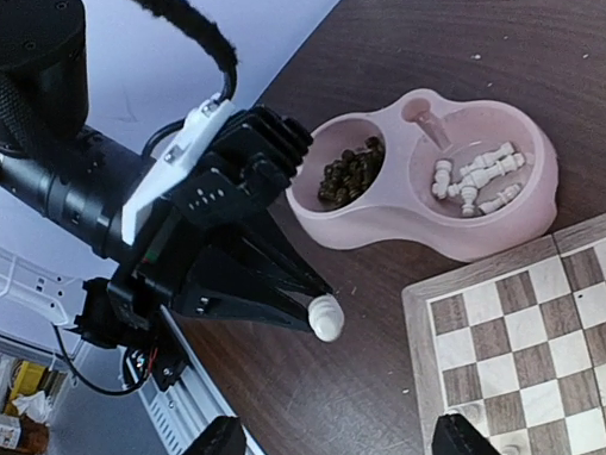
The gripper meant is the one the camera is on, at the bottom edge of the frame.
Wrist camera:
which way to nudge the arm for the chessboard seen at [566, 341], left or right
right

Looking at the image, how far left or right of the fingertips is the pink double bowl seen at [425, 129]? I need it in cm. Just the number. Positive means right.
9.3

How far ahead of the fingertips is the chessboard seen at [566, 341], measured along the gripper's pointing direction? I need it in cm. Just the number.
14.2

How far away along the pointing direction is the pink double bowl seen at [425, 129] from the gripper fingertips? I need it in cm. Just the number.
34.5

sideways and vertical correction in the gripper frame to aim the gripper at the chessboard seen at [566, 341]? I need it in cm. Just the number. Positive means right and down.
(17.5, 10.1)

